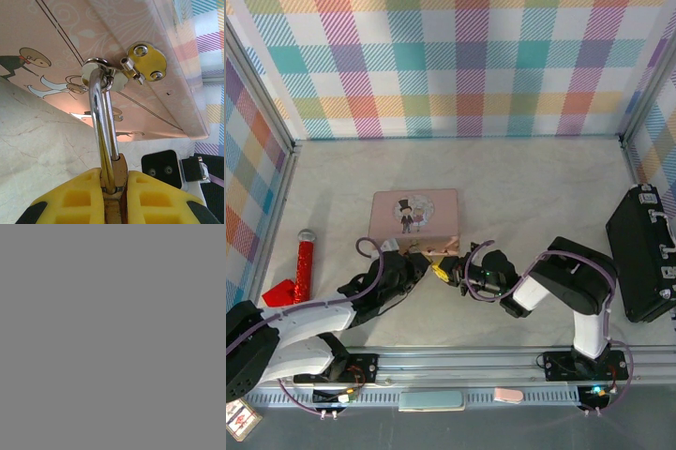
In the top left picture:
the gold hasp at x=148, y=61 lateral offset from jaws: 1.1 cm to the right.
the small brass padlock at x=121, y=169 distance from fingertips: 2.0 cm.
